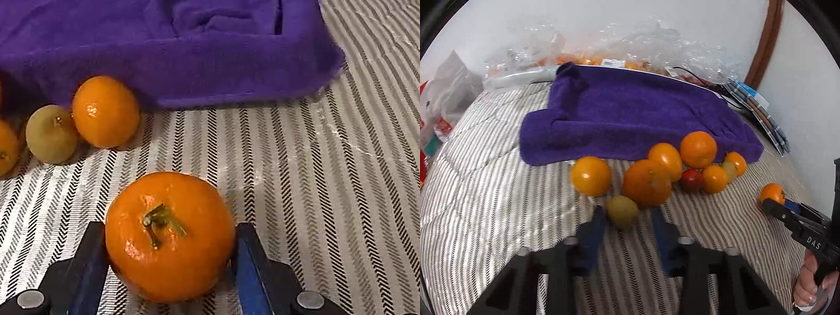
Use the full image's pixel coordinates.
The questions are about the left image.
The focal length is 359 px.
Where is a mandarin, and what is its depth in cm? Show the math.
Position in the image: (169, 237)
Edge pixels: (104, 237), (235, 237)
Apparent span = 235 - 104 = 131 px
Real span: about 4.0 cm
Distance = focal length * real span / apparent span = 359 * 4.0 / 131 = 11.0 cm
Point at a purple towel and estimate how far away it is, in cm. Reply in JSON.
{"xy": [139, 18], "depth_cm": 24.5}
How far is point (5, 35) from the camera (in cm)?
27.4
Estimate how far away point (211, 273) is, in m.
0.102
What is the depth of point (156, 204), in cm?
10.8
